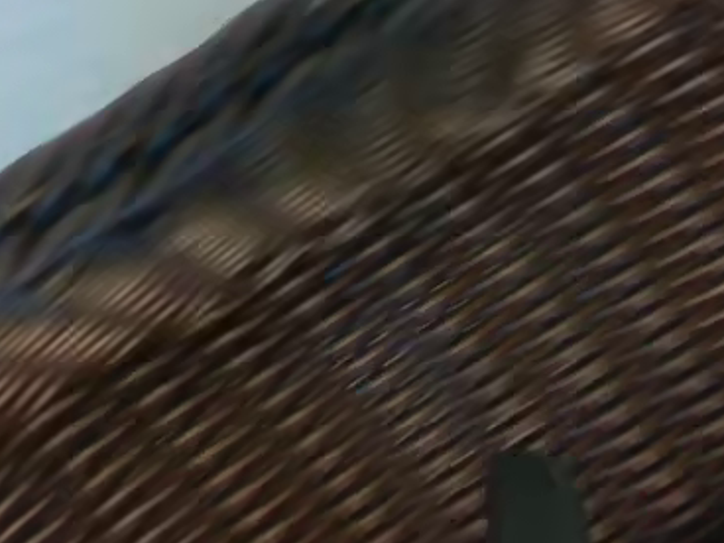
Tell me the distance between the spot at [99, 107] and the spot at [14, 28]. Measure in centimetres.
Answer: 2.7 cm
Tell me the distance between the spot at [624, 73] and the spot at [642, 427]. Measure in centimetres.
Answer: 8.8 cm
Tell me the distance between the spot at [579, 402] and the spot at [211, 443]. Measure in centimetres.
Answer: 9.2 cm
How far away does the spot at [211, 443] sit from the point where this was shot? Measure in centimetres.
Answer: 25.5 cm
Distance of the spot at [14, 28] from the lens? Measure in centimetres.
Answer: 23.6 cm
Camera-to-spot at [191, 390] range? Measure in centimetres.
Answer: 25.2 cm
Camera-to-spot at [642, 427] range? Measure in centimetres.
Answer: 26.1 cm
